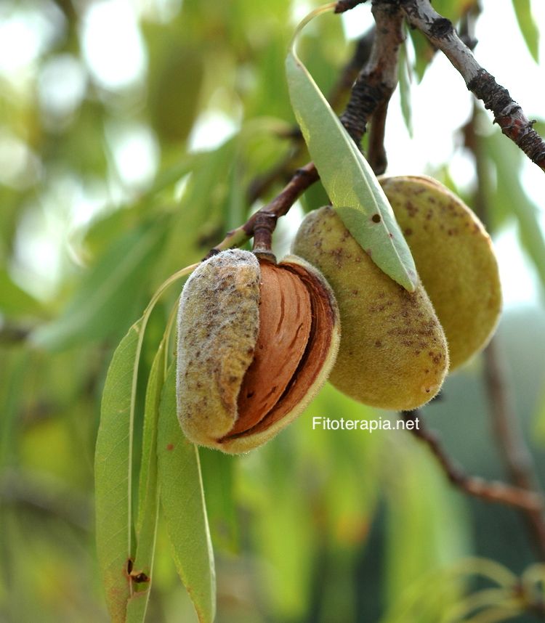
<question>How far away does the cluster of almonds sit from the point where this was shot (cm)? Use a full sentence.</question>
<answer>The distance between the camera and the cluster of almonds comes out to 21.7 centimetres.</answer>
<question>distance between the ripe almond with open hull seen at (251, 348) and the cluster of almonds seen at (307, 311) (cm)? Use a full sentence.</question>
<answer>The actual distance between the ripe almond with open hull seen at (251, 348) and the cluster of almonds seen at (307, 311) is close to 1.5 centimetres.</answer>
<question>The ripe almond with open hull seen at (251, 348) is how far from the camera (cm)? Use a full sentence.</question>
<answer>The depth of the ripe almond with open hull seen at (251, 348) is 20.7 centimetres.</answer>
